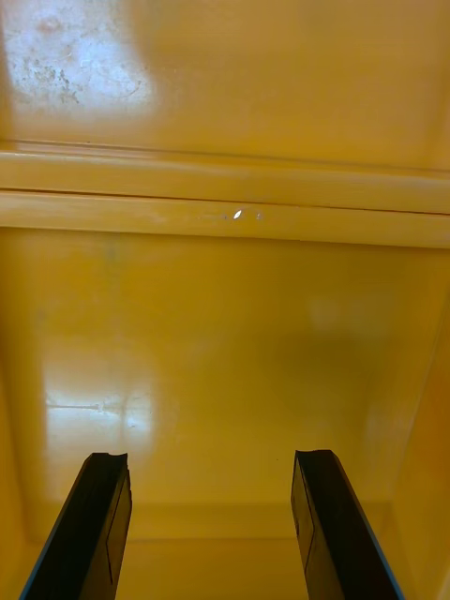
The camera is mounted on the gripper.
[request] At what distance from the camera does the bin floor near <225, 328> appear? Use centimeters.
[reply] About 24.7 cm.
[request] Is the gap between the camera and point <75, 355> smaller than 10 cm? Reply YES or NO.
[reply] NO.
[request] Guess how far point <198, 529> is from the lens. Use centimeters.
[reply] About 30.6 cm.
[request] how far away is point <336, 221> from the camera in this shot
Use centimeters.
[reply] About 16.1 cm.
